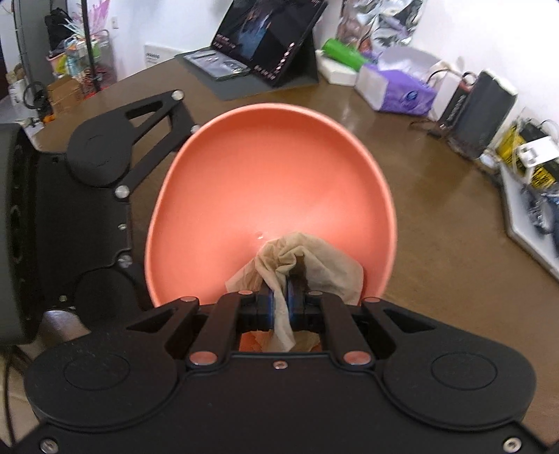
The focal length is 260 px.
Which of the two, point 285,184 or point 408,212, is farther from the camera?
point 408,212

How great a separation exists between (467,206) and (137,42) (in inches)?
63.88

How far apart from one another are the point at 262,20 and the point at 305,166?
46.3cm

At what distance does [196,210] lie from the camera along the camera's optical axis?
0.166 metres

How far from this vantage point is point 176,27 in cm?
85.2

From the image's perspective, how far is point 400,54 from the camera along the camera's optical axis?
0.384m

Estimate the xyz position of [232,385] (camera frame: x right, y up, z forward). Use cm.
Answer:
(-1.0, -3.5, 4.7)

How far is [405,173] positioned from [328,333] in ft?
1.097

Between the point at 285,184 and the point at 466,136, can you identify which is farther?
the point at 466,136

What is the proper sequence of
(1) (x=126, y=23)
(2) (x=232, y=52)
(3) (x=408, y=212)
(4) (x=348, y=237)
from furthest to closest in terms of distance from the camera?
(1) (x=126, y=23)
(2) (x=232, y=52)
(3) (x=408, y=212)
(4) (x=348, y=237)

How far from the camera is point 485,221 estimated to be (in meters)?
0.314

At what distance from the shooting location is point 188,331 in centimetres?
7.5

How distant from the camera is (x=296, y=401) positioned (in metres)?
0.043

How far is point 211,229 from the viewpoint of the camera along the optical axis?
174mm

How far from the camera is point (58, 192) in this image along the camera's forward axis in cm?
10.5

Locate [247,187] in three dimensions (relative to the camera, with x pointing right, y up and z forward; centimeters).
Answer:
(-2.3, 2.3, 17.3)

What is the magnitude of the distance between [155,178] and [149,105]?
0.499ft

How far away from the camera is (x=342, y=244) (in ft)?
0.524

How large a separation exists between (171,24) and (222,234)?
1.207 m

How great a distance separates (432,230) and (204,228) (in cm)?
26.6

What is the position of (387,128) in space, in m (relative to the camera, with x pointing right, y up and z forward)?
(0.186, 0.161, 0.409)

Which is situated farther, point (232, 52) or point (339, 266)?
point (232, 52)

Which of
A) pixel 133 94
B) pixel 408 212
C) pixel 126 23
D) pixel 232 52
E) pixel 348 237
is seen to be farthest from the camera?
pixel 126 23
